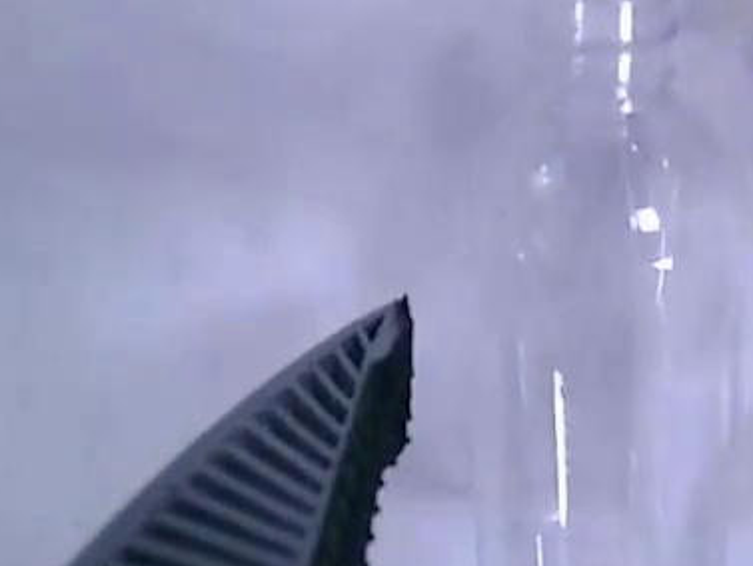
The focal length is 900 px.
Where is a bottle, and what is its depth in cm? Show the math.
Pixel: (606, 395)
Opposite edges: (498, 319), (737, 332)
Apparent size = sqrt((737 - 498)^2 + (332 - 319)^2) = 239 px
Physical size ≈ 4.2 cm
Distance = focal length * physical size / apparent size = 900 * 4.2 / 239 = 15.8 cm
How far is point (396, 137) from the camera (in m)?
0.14
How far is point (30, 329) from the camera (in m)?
0.16
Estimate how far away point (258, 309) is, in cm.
15.5
